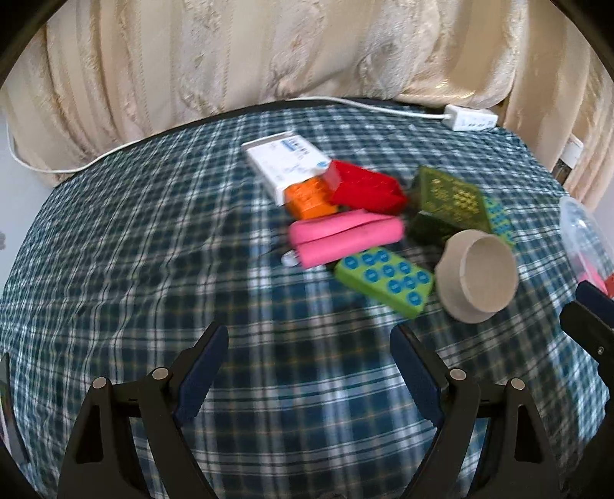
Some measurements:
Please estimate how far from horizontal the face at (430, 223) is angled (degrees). 90°
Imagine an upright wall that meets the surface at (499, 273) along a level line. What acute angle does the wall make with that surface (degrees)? 60°
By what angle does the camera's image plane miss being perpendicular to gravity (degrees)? 38°
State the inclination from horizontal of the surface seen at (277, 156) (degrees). 1°
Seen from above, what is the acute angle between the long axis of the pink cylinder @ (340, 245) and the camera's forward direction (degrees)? 70°
